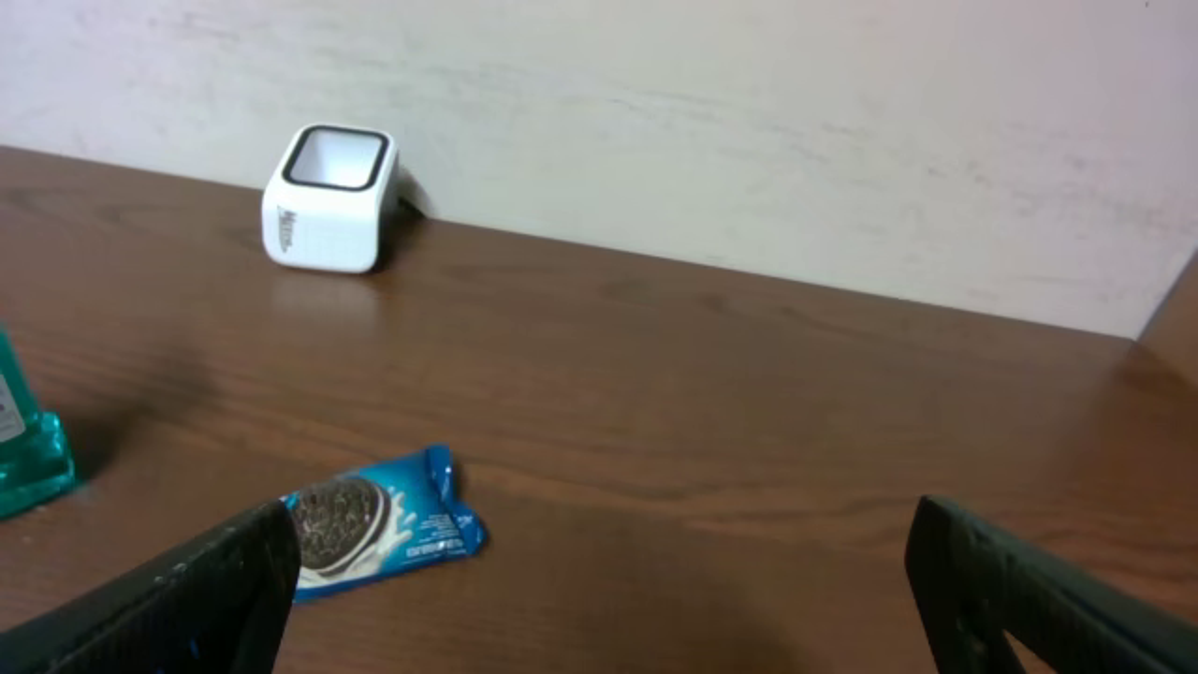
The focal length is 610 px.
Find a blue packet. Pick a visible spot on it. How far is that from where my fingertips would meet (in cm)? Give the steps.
Where the fingertips would meet: at (592, 557), depth ≈ 9.5 cm
Blue packet: at (384, 523), depth ≈ 25.6 cm
Forward = object depth - fingertip depth = 25.6 - 9.5 = 16.1 cm
Right of the fingertips ≈ -8.8 cm
Down from the fingertips ≈ 4.5 cm
Straight-line distance = √(forward² + right² + down²) = √(16.1² + (-8.8)² + 4.5²) = 18.9 cm
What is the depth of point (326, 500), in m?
0.25
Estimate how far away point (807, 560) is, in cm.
31.0
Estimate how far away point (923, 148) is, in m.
0.55
